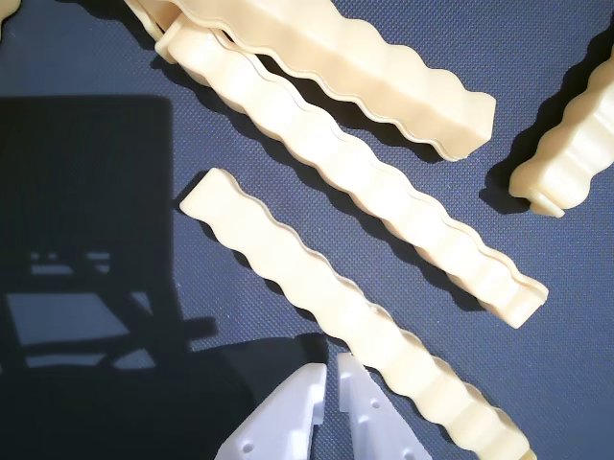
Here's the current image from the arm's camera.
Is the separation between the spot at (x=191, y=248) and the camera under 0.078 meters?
No
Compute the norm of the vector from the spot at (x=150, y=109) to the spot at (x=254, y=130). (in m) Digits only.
0.024
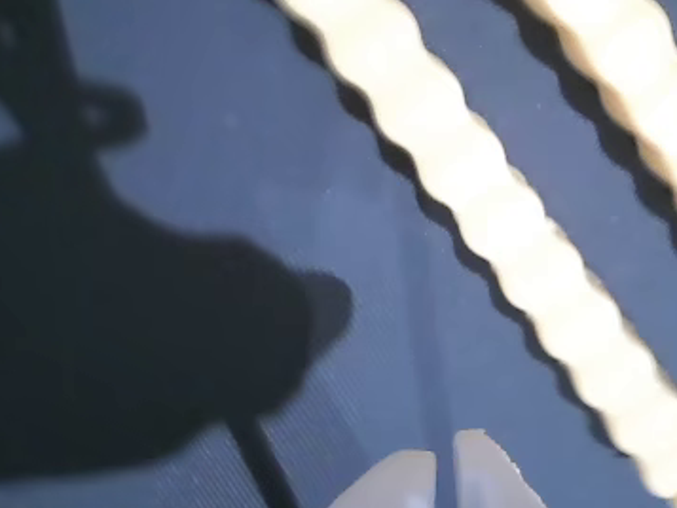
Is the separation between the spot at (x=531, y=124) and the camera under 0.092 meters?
No
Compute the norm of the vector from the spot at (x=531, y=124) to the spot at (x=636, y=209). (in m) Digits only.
0.019
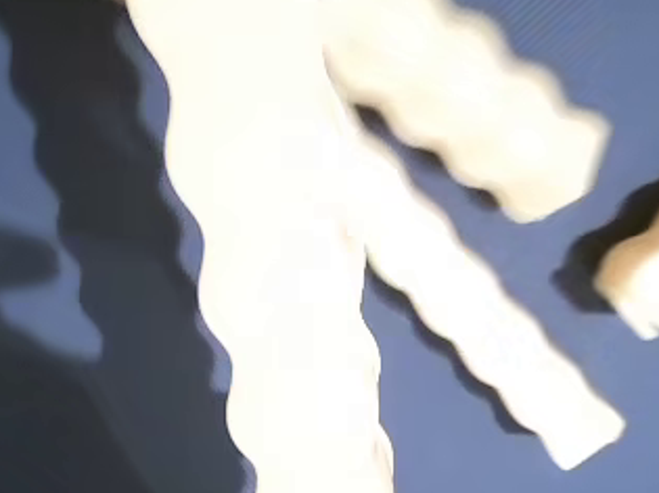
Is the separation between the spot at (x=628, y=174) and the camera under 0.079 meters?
No
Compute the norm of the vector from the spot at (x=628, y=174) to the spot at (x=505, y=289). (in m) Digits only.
0.023
